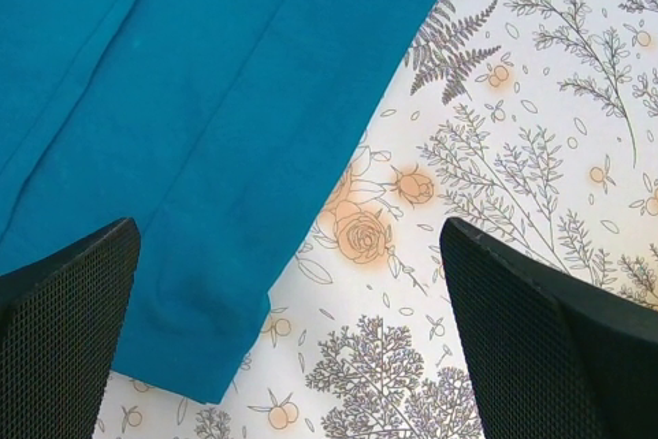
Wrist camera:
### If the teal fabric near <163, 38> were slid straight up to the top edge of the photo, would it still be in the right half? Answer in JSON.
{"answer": "no"}

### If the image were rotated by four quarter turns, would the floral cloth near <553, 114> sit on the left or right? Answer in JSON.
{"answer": "right"}

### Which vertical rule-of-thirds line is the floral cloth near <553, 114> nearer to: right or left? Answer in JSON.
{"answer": "right"}

